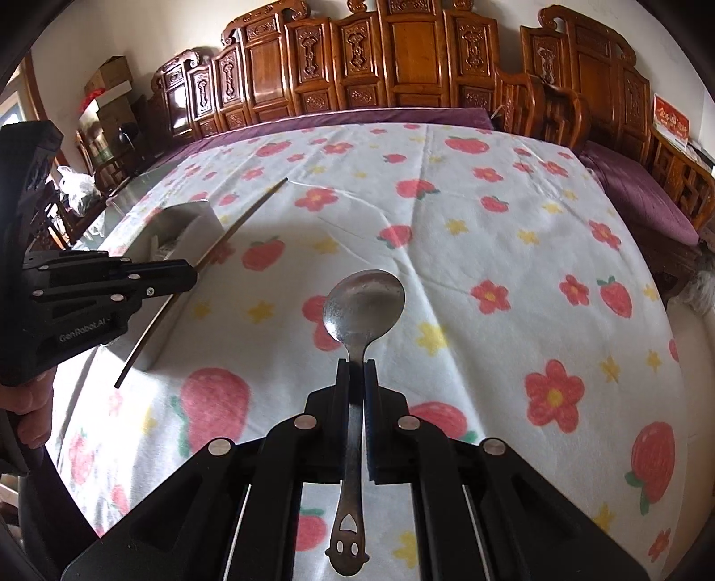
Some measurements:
Input: Out of pixel (x=300, y=280) and pixel (x=467, y=393), which one is the farther away? Tell me briefly.
Output: That would be pixel (x=300, y=280).
Input: camera to pixel (x=426, y=410) distance pls
I need it in inches. Tell me briefly.
Output: Maybe 6.6 inches.
Input: I'm trying to figure out if pixel (x=372, y=372) or pixel (x=411, y=338) is closer to the camera. Which? Tell me briefly.
Output: The nearer one is pixel (x=372, y=372).
Input: How far away does pixel (x=584, y=262) sit from the point where this was shot (inches)? Tell me briefly.
Output: It's roughly 8.5 inches from the lens.
